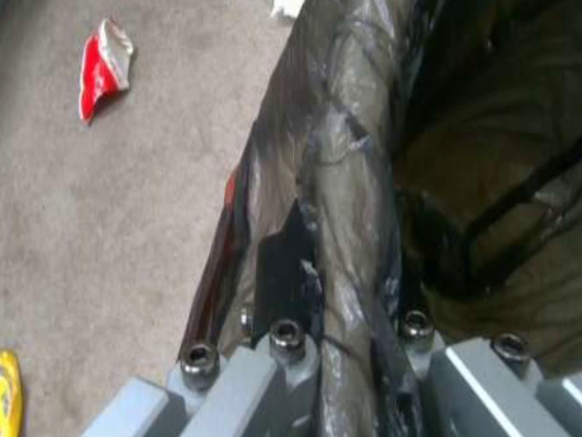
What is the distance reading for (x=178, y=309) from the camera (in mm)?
557

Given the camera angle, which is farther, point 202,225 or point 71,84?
point 71,84

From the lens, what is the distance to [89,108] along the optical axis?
728 mm

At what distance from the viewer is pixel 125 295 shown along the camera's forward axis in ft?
1.888

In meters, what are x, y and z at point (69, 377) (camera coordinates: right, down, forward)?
(-0.280, 0.151, 0.529)

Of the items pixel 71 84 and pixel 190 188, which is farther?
pixel 71 84

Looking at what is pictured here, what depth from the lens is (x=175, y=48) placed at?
2.667ft

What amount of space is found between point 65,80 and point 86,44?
0.075 metres

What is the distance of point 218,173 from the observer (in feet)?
2.152

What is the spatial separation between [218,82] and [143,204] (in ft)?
0.705

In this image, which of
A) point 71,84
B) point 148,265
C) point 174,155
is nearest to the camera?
point 148,265

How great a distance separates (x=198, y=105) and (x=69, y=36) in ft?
1.184

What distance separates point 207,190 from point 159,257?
0.337 ft

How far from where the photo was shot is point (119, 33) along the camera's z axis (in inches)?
30.94

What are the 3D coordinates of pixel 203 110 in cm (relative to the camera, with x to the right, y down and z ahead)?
(-14.7, -13.4, 72.5)

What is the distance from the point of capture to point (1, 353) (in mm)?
535

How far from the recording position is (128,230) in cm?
62.5

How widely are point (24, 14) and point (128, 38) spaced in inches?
12.97

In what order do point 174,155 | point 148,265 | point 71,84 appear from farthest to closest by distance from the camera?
point 71,84 > point 174,155 > point 148,265

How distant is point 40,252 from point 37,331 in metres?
0.103

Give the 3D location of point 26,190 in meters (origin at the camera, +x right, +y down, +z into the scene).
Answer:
(-0.434, -0.034, 0.691)

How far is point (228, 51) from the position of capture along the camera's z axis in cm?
78.7

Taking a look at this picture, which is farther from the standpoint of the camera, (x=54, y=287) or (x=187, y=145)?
(x=187, y=145)
